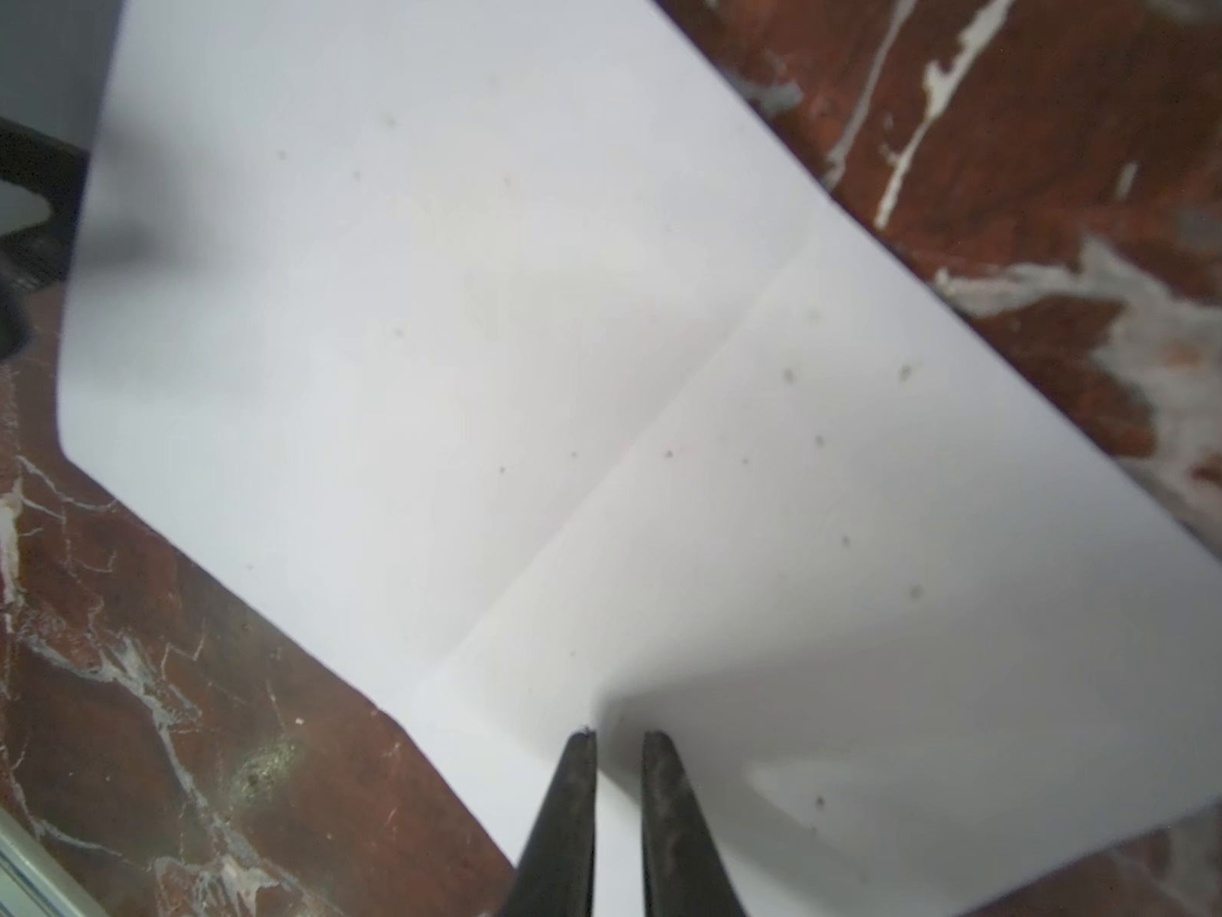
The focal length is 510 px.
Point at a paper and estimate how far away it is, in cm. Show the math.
Location: (501, 367)
Edge pixels: (402, 722), (871, 241)
Size in the image = sqrt((871 - 402)**2 + (722 - 241)**2) = 672 px
Real size ~ 12.4 cm
Distance = focal length * real size / size in the image = 510 * 12.4 / 672 = 9.4 cm
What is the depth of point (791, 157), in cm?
7.0
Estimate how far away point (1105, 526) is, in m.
0.067
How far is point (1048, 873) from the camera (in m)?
0.077
